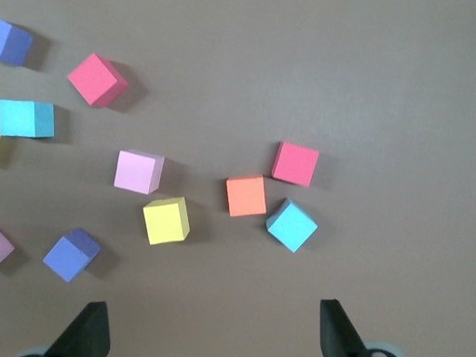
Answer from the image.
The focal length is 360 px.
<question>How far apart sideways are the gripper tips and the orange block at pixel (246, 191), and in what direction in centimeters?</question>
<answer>2.7 right</answer>
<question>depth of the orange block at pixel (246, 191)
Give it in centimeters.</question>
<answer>57.4</answer>
